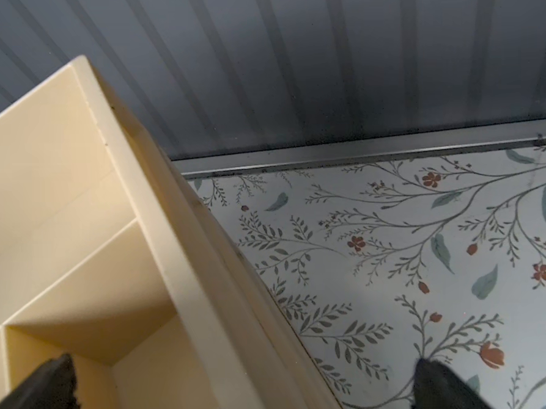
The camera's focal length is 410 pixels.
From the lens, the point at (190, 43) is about 374 mm away.
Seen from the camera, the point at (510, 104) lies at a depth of 405 mm.
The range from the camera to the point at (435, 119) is 428 mm.
